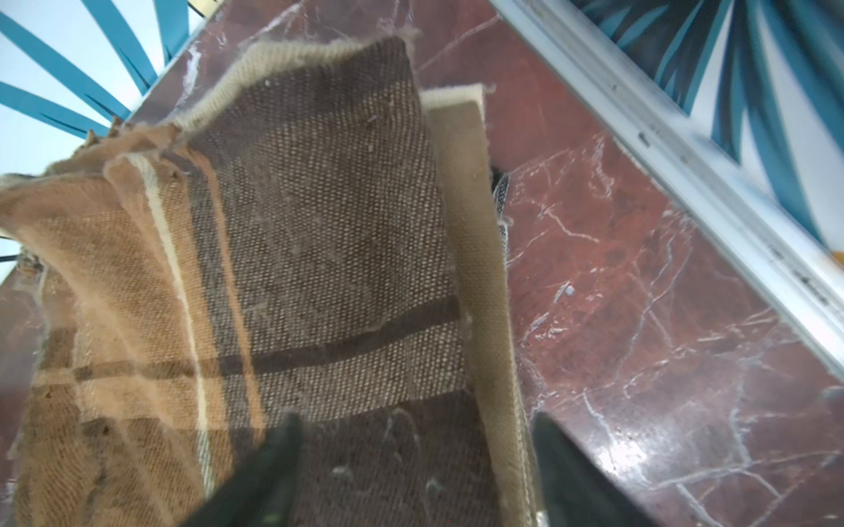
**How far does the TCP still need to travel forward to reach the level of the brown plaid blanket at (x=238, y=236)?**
About 5.5cm along the axis.

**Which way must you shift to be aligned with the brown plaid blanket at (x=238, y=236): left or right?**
From what I can see, left.

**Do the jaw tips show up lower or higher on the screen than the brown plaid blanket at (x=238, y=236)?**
In the image, the jaw tips appear lower than the brown plaid blanket at (x=238, y=236).

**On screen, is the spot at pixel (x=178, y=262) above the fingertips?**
Yes.

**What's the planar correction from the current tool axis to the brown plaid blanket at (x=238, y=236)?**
Move the gripper 7.7cm to the left and 3.9cm up.

